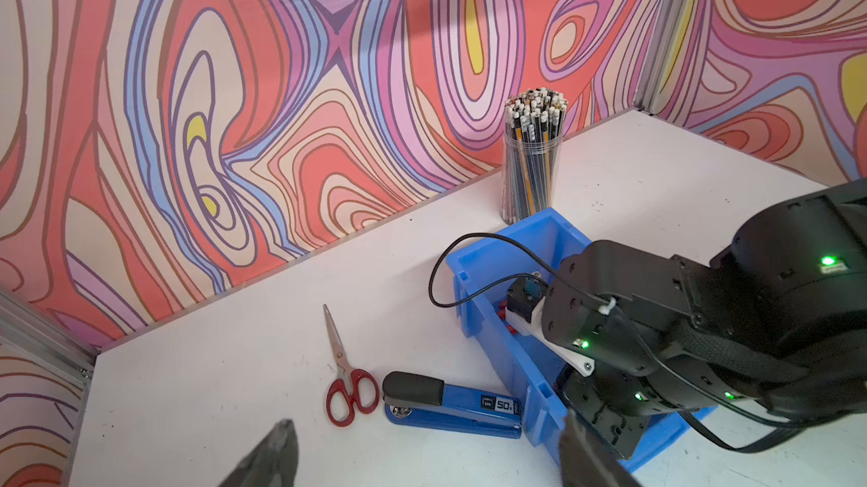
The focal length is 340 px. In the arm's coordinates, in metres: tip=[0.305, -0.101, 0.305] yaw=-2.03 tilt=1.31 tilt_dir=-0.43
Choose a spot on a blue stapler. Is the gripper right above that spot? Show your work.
Blue stapler: at (454, 412)
Where the gripper would land: below the picture
Offset right in the picture ≈ 0.001 m
Offset up in the picture ≈ 0.115 m
Picture right, in the arm's axes = (cos(yaw), sin(yaw)) = (cos(-2.03), sin(-2.03)) = (-0.443, -0.896)
Picture up, in the arm's axes = (-sin(yaw), cos(yaw)) = (0.896, -0.443)
Move = offset right × picture right + offset up × picture up = 0.001 × (-0.443, -0.896) + 0.115 × (0.896, -0.443) = (0.103, -0.052) m
New position = tip + move = (0.305, -0.101) + (0.103, -0.052) = (0.408, -0.153) m
Distance to move = √(0.103² + (-0.052)²) = 0.115 m
Lined up (within 0.02 m)? 0.115 ≥ 0.02, so no
